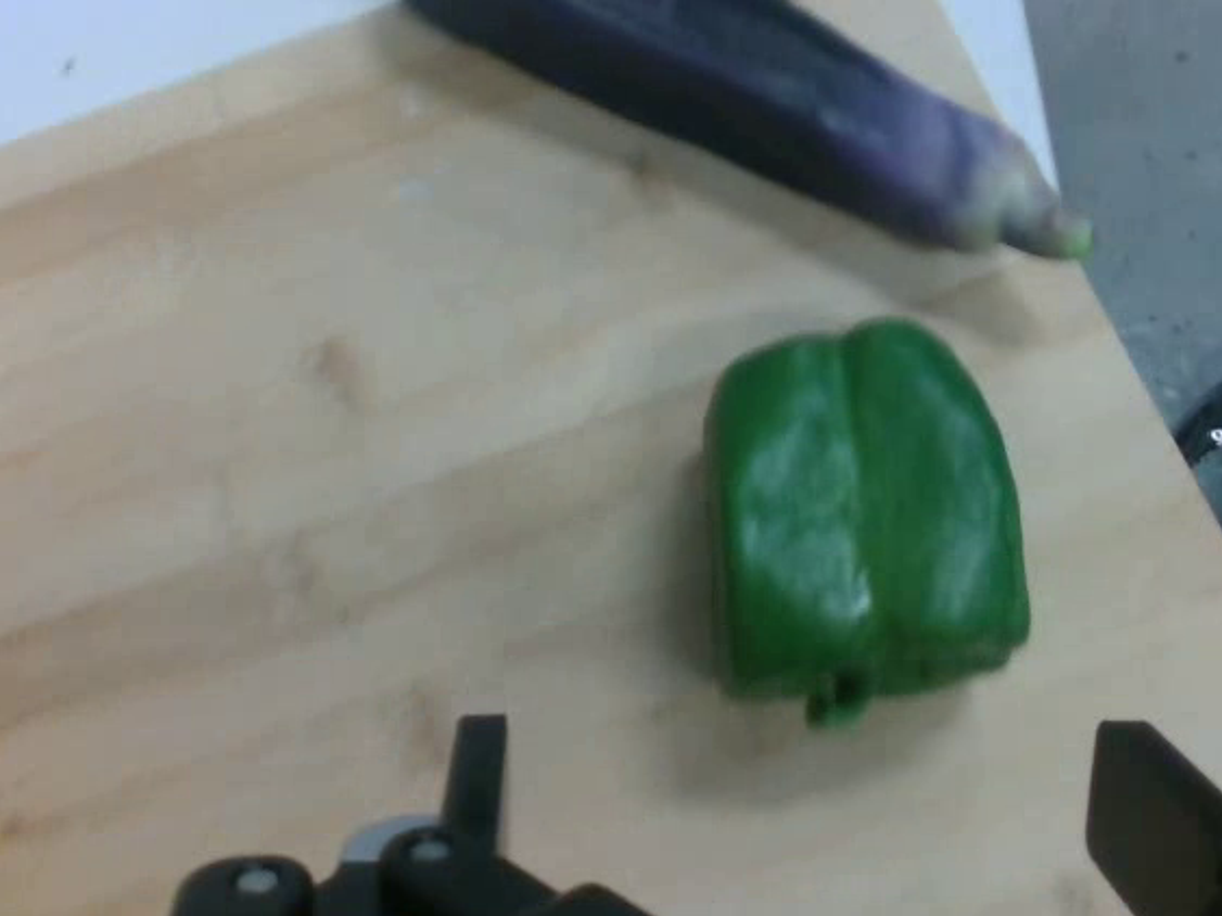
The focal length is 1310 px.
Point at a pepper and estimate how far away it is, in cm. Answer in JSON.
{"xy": [869, 513], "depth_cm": 26.4}
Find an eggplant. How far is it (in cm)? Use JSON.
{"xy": [747, 96], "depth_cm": 32.6}
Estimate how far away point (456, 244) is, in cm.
34.9
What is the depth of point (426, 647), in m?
0.323
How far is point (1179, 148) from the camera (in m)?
0.950
